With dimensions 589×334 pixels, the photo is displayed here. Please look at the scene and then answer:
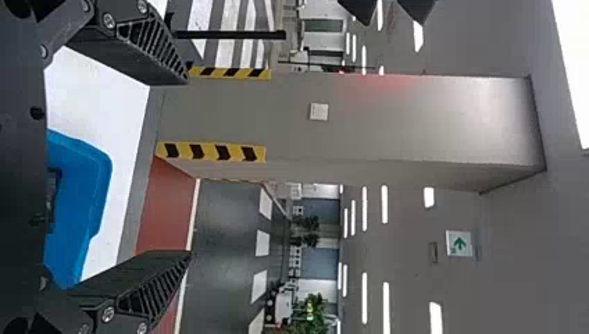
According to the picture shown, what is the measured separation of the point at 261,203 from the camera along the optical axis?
6733mm

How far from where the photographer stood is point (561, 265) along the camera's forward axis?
5.992ft

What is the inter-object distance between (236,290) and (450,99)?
4198 millimetres

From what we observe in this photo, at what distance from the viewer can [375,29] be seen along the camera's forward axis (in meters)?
7.41

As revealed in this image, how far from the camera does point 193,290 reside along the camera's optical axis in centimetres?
309.9

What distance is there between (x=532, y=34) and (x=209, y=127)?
2425mm

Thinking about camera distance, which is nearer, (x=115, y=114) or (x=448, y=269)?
(x=115, y=114)

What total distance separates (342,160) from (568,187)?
1361 mm

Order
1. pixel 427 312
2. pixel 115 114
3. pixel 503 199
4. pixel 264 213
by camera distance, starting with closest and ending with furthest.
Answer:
pixel 115 114 < pixel 503 199 < pixel 427 312 < pixel 264 213

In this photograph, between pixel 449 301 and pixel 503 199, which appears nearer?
pixel 503 199

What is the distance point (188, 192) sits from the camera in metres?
2.85

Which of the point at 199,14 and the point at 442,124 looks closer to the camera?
the point at 442,124

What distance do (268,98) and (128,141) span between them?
1.65m

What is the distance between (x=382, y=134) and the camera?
6.869ft

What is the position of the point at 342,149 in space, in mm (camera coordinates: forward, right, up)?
(2069, 295, 109)

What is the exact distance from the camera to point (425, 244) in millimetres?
3996

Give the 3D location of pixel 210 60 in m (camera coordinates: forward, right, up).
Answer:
(3.122, -0.921, 1.090)

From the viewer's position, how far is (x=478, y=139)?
205.5cm

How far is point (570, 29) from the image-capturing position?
1839 mm

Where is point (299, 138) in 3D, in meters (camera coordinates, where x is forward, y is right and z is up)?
(2.105, 0.001, 0.188)

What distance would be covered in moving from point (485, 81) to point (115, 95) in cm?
239.6

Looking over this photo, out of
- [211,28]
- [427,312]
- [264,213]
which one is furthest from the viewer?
[264,213]

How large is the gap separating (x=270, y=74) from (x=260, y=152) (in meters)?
0.62
